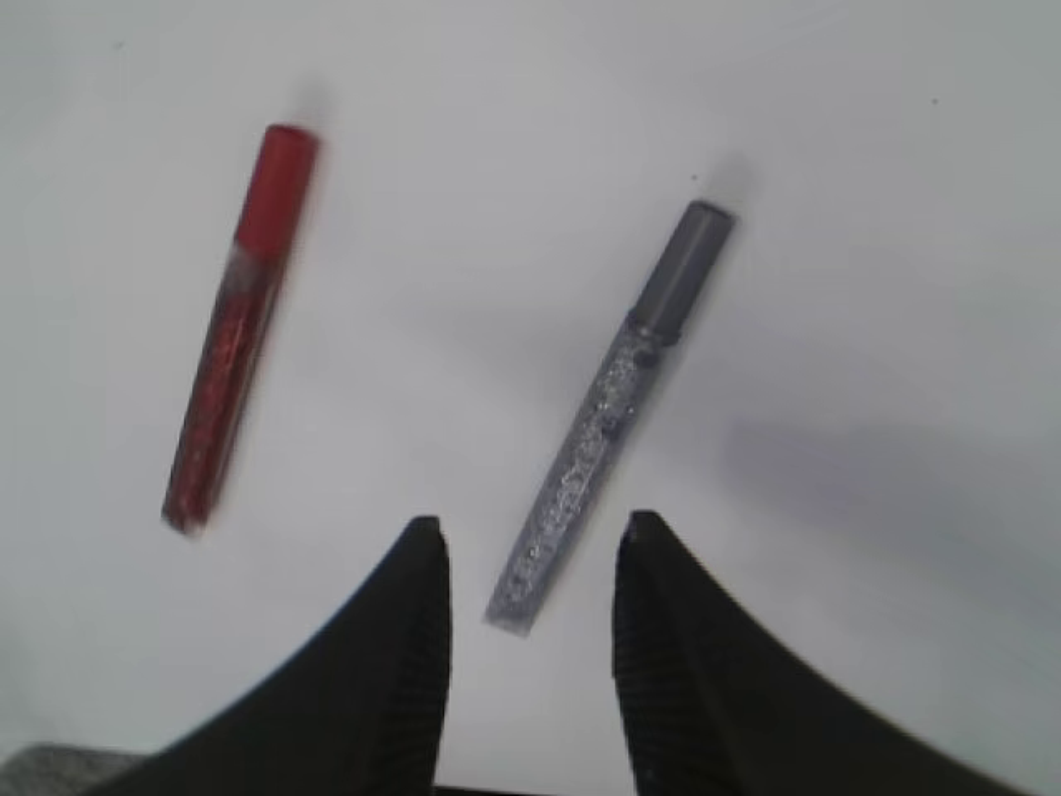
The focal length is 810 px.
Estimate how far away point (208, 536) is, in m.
0.269
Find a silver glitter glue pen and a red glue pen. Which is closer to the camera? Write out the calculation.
Silver glitter glue pen: pixel (614, 407), depth ≈ 19.9 cm
Red glue pen: pixel (241, 325), depth ≈ 22.6 cm
Compare the depths: 19.9 < 22.6
Closer: silver glitter glue pen
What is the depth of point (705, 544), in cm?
21.5
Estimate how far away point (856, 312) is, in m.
0.188
